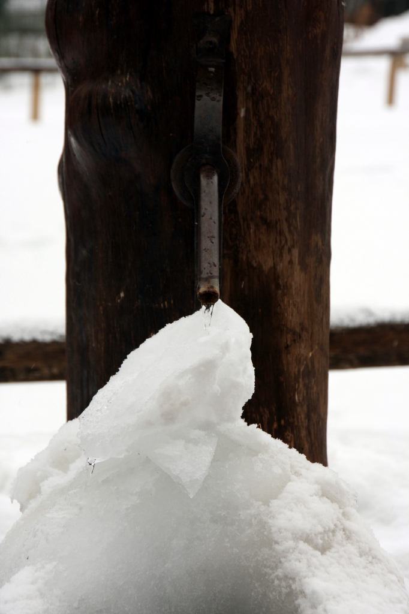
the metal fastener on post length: 32.5 cm.
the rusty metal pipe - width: 2.1 cm.
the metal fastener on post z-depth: 96.1 cm.
